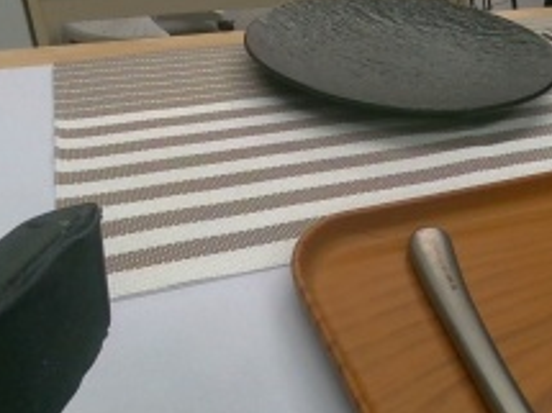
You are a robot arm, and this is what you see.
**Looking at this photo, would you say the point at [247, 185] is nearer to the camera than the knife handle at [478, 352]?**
No

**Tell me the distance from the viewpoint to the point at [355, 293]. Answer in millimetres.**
About 205 millimetres

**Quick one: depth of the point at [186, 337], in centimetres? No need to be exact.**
About 19 centimetres

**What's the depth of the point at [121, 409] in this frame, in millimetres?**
About 170 millimetres

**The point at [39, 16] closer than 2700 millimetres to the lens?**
Yes

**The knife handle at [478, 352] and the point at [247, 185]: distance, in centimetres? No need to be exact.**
About 13 centimetres

